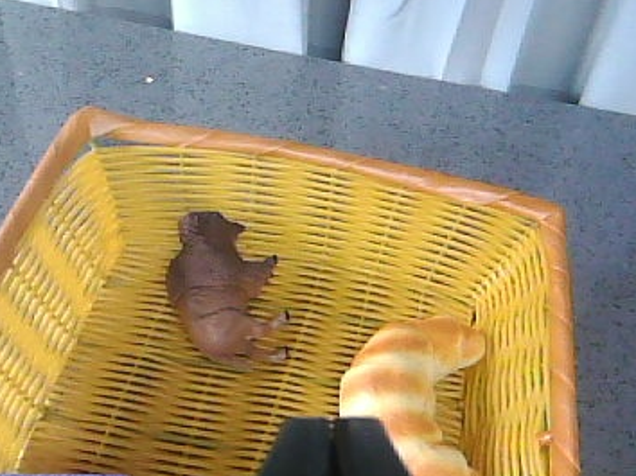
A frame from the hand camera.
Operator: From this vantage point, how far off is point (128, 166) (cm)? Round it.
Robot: 51 centimeters
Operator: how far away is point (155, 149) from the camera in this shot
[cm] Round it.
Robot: 50 centimeters
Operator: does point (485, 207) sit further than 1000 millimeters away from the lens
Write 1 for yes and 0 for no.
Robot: 0
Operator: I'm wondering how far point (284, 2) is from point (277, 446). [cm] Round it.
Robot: 57 centimeters
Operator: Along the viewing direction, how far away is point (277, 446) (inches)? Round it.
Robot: 4 inches
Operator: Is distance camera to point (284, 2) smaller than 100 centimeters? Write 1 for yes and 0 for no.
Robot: 1
